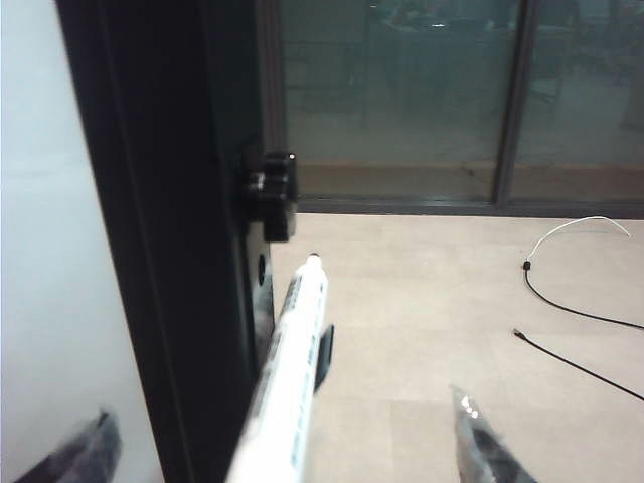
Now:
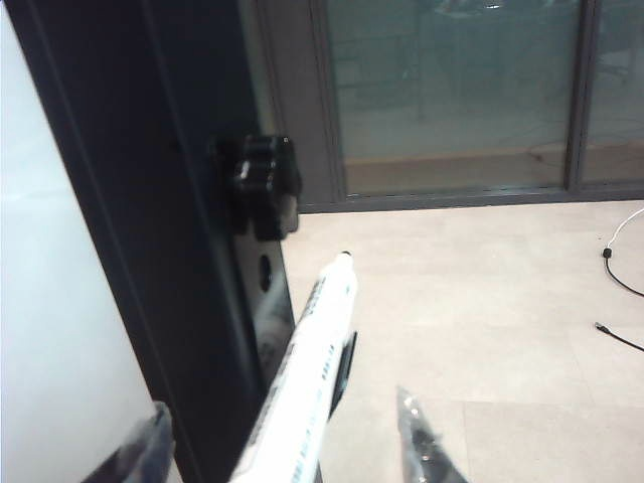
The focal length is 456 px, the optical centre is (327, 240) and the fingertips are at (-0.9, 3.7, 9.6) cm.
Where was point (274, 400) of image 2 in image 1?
[270, 381]
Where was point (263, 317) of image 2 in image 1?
[257, 308]
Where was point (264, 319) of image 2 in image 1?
[258, 310]
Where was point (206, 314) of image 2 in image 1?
[218, 303]
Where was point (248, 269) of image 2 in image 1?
[252, 265]
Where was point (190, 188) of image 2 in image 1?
[220, 195]
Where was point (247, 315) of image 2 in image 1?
[249, 305]
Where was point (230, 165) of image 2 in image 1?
[246, 175]
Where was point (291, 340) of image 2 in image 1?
[276, 330]
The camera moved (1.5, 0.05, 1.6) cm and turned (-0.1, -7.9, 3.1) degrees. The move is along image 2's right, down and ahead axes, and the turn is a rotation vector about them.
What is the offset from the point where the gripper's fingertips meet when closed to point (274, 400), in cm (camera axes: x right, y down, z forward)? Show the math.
Match in image 1: (270, 381)
Lens distortion: small
Corrected for the turn = (270, 381) rotated by (0.1, 7.9, -3.1) degrees = (341, 380)
Shift in x = 341 − 274 = 67 px
Pixels from centre = 341 − 327 = 14 px
Depth = (focal length × move right − pixels from centre × move ahead) ÷ shift = (456 × 1.5 − 14 × 1.6) ÷ 67 = (684 − 22.4) ÷ 67 = 661.6 ÷ 67 = 9.9 cm
Right of the camera = (x − centre x) × depth ÷ focal length = (274 − 327) × 9.9 ÷ 456 = -1.2 cm
Down from the camera = (y − centre y) × depth ÷ focal length = (400 − 240) × 9.9 ÷ 456 = 3.5 cm
From the fingertips = (right, down, depth) − fingertips = (-1.2, 3.5, 9.9) − (-0.9, 3.7, 9.6) = (-0.3, -0.2, 0.3) cm
Between the fingers? yes
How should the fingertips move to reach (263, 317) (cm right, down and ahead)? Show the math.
Match in image 1: (257, 308)
Lens distortion: small
Corrected for the turn = (257, 308) rotated by (0.1, 7.9, -3.1) degrees = (324, 308)
Shift in x = 324 − 263 = 61 px
Pixels from centre = 324 − 327 = -3 px
Depth = (focal length × move right − pixels from centre × move ahead) ÷ shift = (456 × 1.5 − (-3) × 1.6) ÷ 61 = (684 − (-4.8)) ÷ 61 = 688.8 ÷ 61 = 11.3 cm
Right of the camera = (x − centre x) × depth ÷ focal length = (263 − 327) × 11.3 ÷ 456 = -1.6 cm
Down from the camera = (y − centre y) × depth ÷ focal length = (317 − 240) × 11.3 ÷ 456 = 1.9 cm
From the fingertips = (right, down, depth) − fingertips = (-1.6, 1.9, 11.3) − (-0.9, 3.7, 9.6) = (-0.7, -1.8, 1.7) cm
Between the fingers? no
